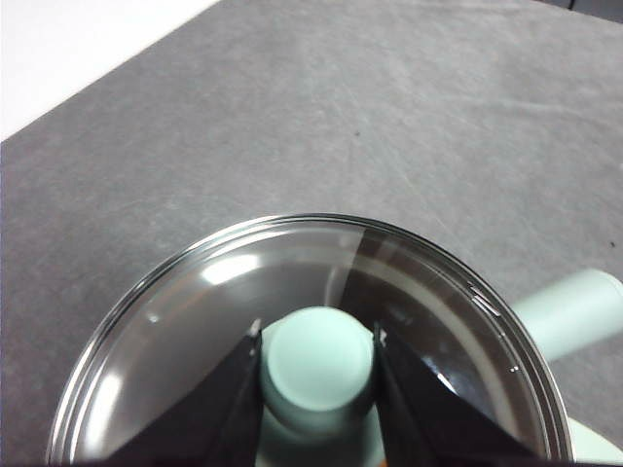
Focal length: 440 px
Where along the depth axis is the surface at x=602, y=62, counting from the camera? 52.6 cm
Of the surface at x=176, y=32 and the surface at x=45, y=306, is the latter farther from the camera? No
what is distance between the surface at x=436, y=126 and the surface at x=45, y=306 38.1 cm
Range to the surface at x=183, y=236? 36.5 cm
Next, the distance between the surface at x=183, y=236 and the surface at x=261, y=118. 16.1 cm
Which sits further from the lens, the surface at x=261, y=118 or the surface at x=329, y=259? The surface at x=261, y=118
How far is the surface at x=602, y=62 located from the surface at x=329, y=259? 51.4 cm
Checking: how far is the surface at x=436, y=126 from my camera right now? 45.3 cm
